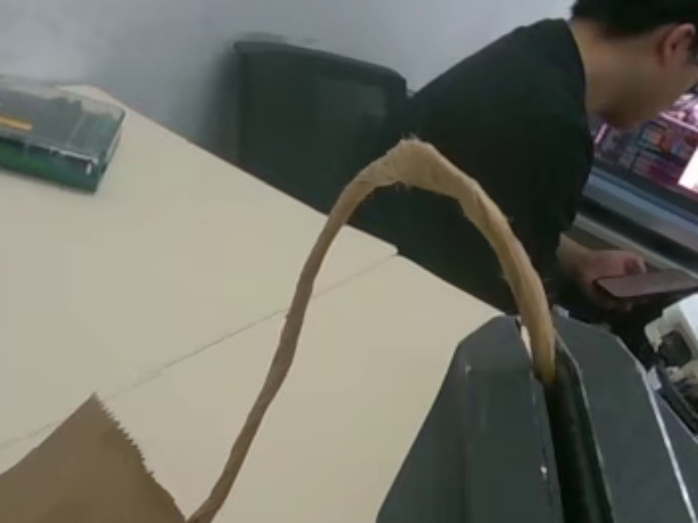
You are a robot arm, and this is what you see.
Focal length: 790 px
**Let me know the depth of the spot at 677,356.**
~19.8 inches

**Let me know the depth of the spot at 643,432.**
~2.6 inches

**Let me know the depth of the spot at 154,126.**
~38.6 inches

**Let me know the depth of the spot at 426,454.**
~2.8 inches

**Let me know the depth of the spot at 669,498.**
~2.3 inches

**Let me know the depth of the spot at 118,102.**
~41.9 inches

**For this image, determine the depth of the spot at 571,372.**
~2.9 inches

